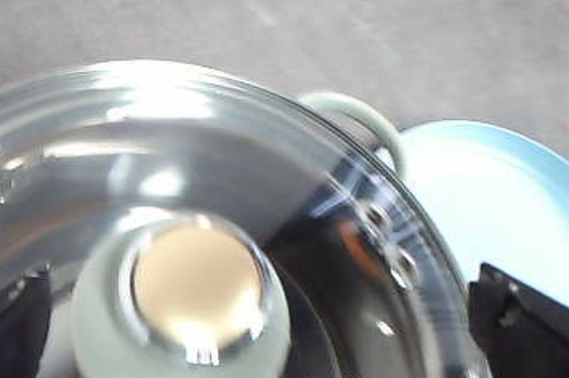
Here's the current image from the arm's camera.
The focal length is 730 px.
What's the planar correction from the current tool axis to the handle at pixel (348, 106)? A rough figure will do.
4 centimetres right, 4 centimetres down.
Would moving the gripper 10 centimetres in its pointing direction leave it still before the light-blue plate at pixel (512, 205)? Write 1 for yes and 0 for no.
1
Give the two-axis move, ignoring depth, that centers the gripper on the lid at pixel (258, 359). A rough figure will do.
0 centimetres left, 7 centimetres down.
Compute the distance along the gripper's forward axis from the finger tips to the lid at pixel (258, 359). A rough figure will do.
7 centimetres.
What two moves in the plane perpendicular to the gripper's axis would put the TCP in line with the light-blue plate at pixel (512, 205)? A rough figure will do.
17 centimetres right, 15 centimetres down.
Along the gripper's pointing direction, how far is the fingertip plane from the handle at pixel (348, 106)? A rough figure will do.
23 centimetres.
